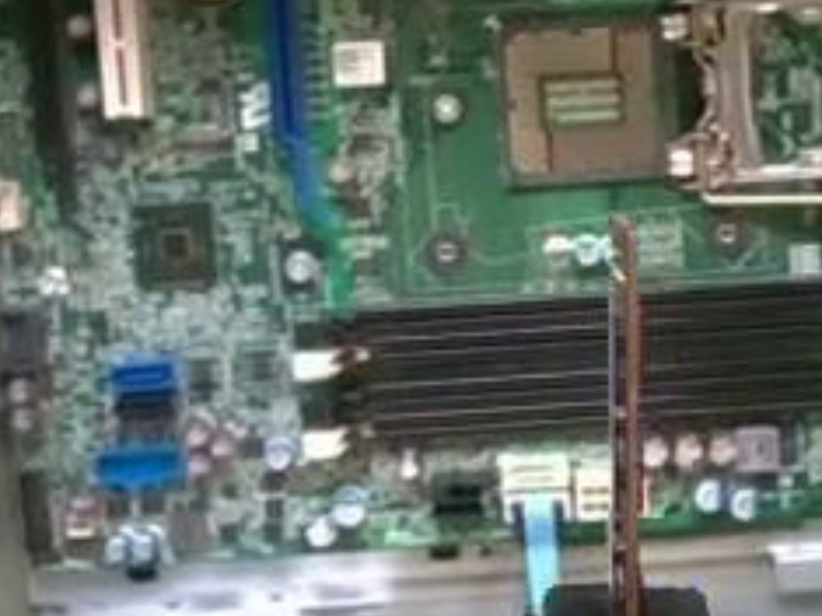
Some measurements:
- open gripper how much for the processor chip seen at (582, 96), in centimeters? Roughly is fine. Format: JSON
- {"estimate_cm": 4}
